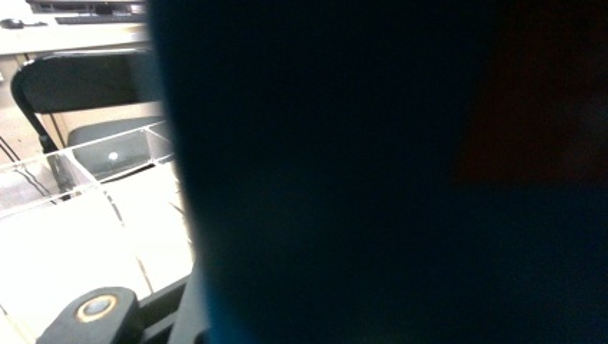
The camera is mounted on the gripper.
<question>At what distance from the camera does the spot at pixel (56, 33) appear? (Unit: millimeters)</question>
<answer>1154 mm</answer>
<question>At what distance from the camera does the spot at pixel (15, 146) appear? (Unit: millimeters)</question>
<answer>1164 mm</answer>
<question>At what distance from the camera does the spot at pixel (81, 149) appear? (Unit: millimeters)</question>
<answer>321 mm</answer>
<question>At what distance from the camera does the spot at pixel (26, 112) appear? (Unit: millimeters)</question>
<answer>782 mm</answer>
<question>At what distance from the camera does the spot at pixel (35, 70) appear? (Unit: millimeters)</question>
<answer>723 mm</answer>
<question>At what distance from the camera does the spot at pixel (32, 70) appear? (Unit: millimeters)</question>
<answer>720 mm</answer>
